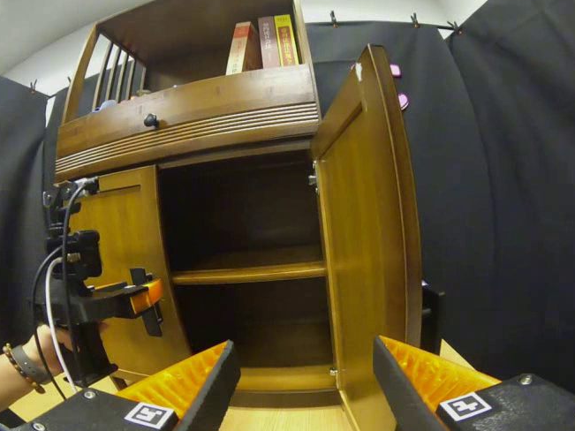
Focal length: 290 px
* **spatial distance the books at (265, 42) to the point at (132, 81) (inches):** 21.4
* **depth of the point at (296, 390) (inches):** 18.7
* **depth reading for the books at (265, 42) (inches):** 23.0
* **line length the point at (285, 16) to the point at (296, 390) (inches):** 40.7
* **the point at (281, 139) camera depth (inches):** 17.5
